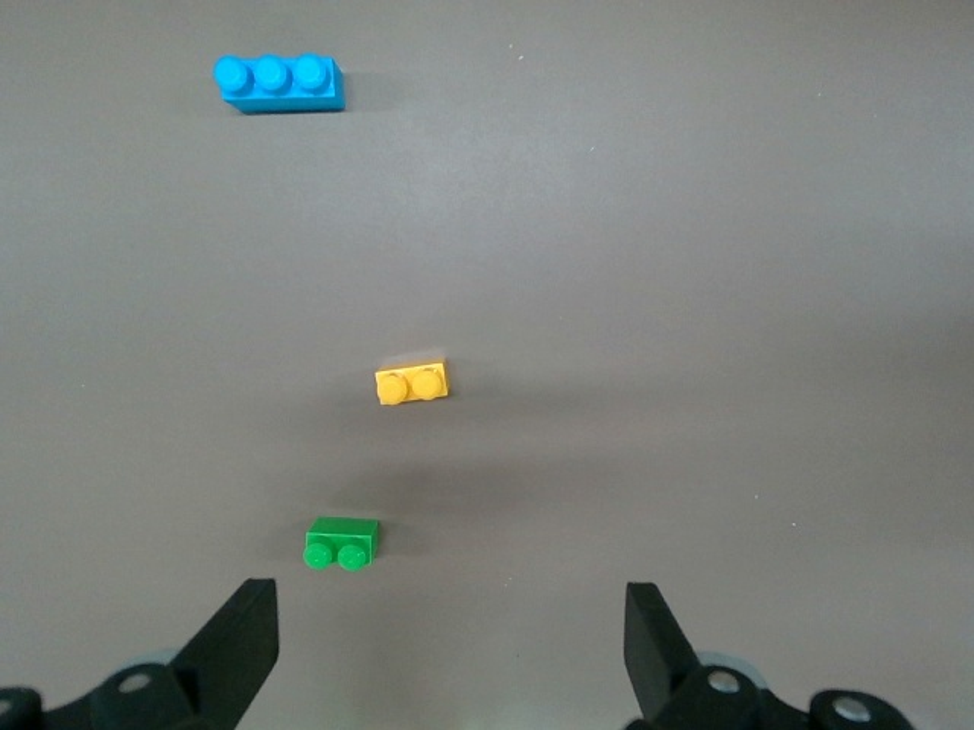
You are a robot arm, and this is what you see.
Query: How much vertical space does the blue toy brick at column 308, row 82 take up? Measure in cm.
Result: 5.1
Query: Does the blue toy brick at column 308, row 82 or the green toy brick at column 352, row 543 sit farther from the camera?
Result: green toy brick
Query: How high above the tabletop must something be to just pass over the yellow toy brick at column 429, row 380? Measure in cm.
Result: 4.5
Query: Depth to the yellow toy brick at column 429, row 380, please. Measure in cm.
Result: 52.9
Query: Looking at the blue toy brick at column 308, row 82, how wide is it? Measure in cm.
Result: 4.6
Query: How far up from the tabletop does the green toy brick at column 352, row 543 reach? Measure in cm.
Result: 5.1
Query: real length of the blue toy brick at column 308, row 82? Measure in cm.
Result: 9.9
